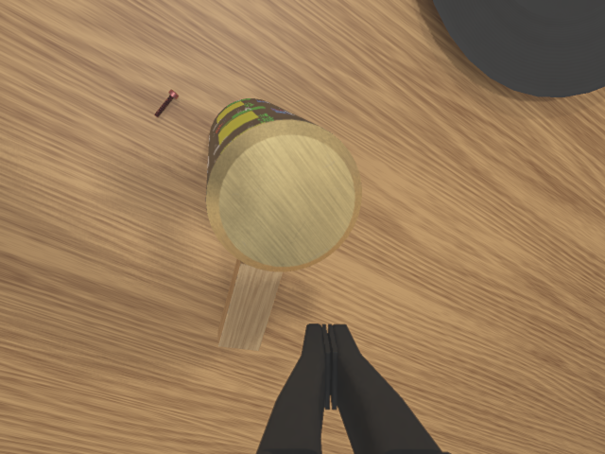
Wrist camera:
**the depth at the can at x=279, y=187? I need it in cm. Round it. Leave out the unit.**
13

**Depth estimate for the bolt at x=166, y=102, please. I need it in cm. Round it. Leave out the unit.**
23

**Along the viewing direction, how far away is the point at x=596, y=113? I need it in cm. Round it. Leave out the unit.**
30

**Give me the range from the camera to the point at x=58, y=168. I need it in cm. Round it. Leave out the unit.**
23

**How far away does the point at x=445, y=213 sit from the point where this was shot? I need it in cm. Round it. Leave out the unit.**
30

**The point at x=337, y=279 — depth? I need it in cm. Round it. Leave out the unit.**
30

